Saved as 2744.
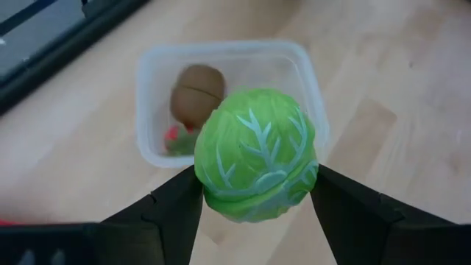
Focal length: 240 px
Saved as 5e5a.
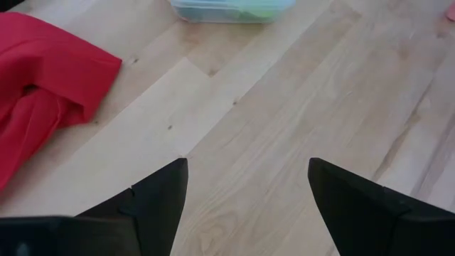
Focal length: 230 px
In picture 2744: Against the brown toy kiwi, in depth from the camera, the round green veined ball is closer.
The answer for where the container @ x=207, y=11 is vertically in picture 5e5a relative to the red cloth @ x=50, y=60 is up.
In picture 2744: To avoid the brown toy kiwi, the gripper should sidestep right.
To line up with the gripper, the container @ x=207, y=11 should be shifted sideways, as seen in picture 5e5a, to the right.
